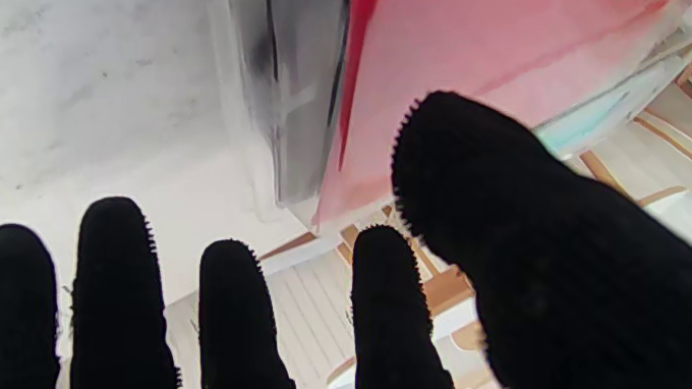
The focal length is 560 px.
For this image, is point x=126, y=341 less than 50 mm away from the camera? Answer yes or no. No
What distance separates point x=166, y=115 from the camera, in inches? Its depth is about 7.5 in.
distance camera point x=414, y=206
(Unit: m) The camera is 0.079 m from point x=414, y=206.
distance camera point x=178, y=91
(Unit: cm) It's roughly 18.2 cm from the lens.
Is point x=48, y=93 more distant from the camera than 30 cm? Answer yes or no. No
